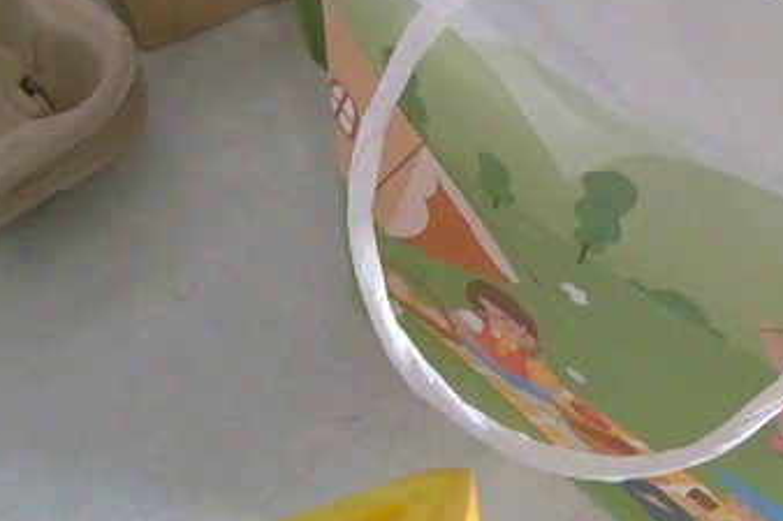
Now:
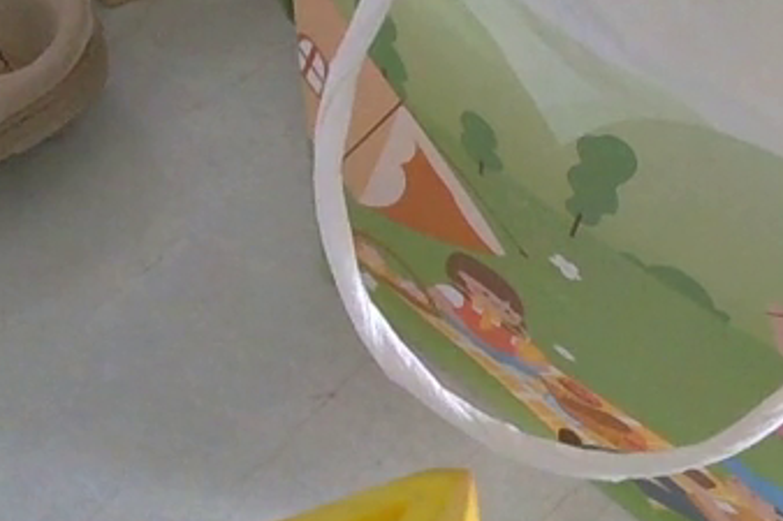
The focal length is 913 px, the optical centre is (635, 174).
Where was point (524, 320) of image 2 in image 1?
[538, 344]
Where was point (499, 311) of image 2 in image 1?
[515, 335]
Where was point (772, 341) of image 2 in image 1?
[765, 356]
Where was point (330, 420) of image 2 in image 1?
[352, 443]
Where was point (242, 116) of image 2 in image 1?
[270, 154]
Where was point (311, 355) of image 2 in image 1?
[335, 381]
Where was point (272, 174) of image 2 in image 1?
[298, 209]
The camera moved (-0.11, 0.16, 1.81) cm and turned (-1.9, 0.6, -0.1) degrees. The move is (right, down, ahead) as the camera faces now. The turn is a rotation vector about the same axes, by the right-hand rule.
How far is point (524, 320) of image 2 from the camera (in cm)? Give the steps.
In image 1: (538, 344)
Lens distortion: small
Corrected for the turn = (538, 344) rotated by (1.9, -0.6, 0.1) degrees = (529, 313)
Parallax in y = 313 - 320 = -7 px, too small to triangulate
Depth ≈ 23.7 cm
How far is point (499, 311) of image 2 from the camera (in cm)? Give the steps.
In image 1: (515, 335)
Lens distortion: small
Corrected for the turn = (515, 335) rotated by (1.9, -0.6, 0.1) degrees = (506, 304)
Parallax in x = 506 - 499 = 7 px, too small to triangulate
Depth ≈ 24.6 cm
